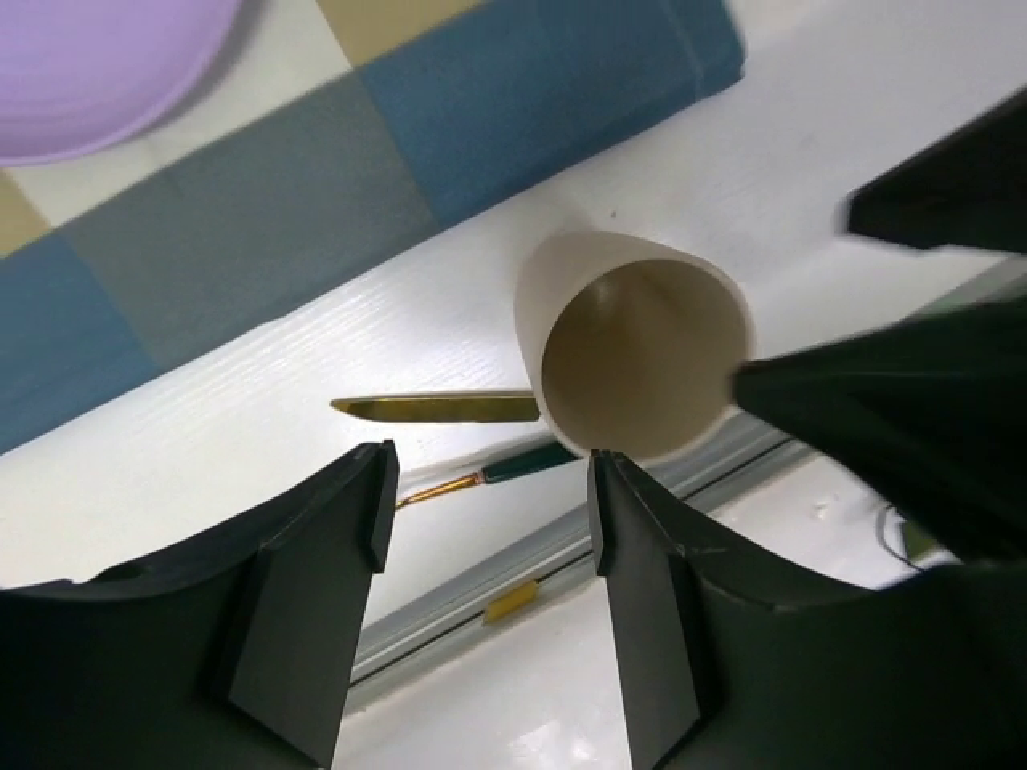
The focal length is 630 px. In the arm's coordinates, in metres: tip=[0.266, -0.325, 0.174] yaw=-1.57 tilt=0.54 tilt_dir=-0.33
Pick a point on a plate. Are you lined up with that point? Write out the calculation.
Plate: at (97, 55)
Going straight down, the gripper lands at: (437, 301)
Offset right in the picture ≈ -0.124 m
Offset up in the picture ≈ 0.101 m
Picture right, in the arm's axes = (cos(yaw), sin(yaw)) = (cos(-1.57), sin(-1.57)) = (0.001, -1.000)
Picture up, in the arm's axes = (-sin(yaw), cos(yaw)) = (1.000, 0.001)
Move = offset right · picture right + offset up · picture up = -0.124 · (0.001, -1.000) + 0.101 · (1.000, 0.001) = (0.101, 0.124) m
Target = tip + move = (0.266, -0.325) + (0.101, 0.124) = (0.367, -0.201) m
Distance to move = √(0.101² + 0.124²) = 0.160 m
Lined up (within 0.02 m)? 0.160 ≥ 0.02, so no
